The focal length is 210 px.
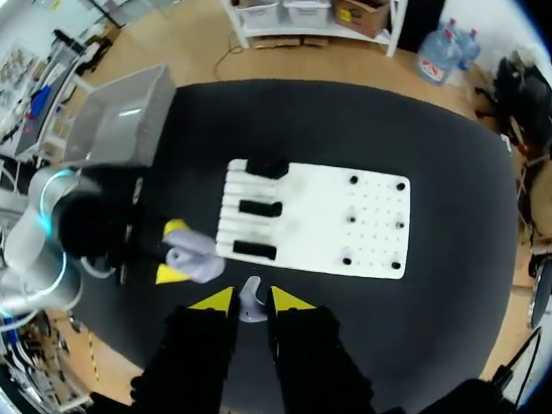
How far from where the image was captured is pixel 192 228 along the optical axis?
339 mm

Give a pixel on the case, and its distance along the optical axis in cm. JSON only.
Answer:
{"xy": [194, 257], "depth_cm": 16.9}

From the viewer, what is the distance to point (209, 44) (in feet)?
4.633

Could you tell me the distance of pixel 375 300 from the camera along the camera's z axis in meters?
0.278

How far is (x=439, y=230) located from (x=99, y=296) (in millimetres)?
723

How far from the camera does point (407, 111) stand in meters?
0.318

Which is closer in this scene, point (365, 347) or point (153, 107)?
point (365, 347)

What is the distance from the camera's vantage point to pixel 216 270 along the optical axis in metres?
0.174

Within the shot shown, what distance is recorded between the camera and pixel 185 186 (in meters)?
0.354

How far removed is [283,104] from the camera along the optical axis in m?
0.355

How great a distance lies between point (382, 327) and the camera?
267mm

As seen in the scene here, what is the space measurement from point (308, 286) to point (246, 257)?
10.3 cm

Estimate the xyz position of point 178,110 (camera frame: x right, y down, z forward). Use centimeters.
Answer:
(-20.5, -21.1, 39.1)

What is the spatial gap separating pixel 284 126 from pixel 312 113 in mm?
56

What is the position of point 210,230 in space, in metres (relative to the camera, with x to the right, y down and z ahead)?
(-0.107, 0.038, 0.334)

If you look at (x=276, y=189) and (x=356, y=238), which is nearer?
(x=356, y=238)

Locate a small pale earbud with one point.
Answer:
(251, 304)

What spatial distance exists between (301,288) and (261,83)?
379mm

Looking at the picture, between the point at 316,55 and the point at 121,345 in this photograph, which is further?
the point at 316,55
